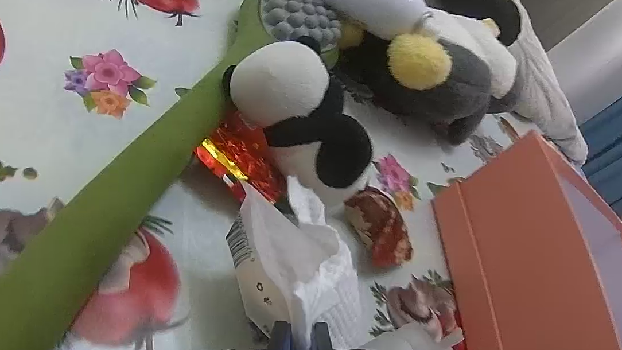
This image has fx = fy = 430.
Question: Depth check: which is nearer the camera, the white bottle at [389, 7] or the small black-and-white plush at [284, 90]? Use a full sentence.
Answer: Comparing the white bottle at [389, 7] with the small black-and-white plush at [284, 90], the nearer to the camera is the small black-and-white plush.

Question: Can u tell how long the small black-and-white plush at [284, 90] is
(Unit: mm) Use a full sentence.
Answer: Lengthwise, the small black-and-white plush at [284, 90] comes in at around 101 millimetres.

